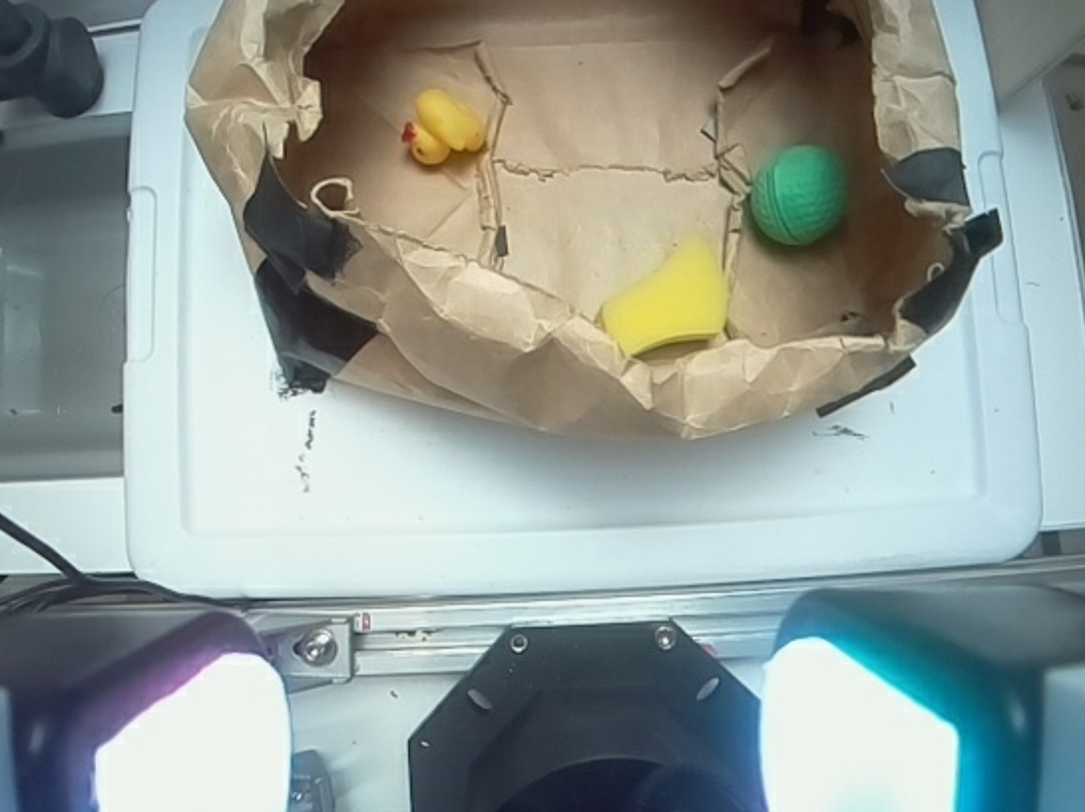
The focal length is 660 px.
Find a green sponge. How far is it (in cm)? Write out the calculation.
Location: (801, 194)
Opposite edges: (798, 146), (798, 247)
Span in the image = 247 - 146 = 101 px
True span ≈ 4.1 cm
Distance from the camera = focal length · true span / span in the image = 660 · 4.1 / 101 = 26.8 cm
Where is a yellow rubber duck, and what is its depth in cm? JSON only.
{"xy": [438, 126], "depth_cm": 28.7}
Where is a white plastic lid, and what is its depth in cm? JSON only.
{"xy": [598, 512], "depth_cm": 28.6}
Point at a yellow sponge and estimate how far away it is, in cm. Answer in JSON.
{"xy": [675, 303], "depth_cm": 27.1}
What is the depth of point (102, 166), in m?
0.315
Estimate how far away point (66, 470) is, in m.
0.306
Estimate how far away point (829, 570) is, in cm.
28.3
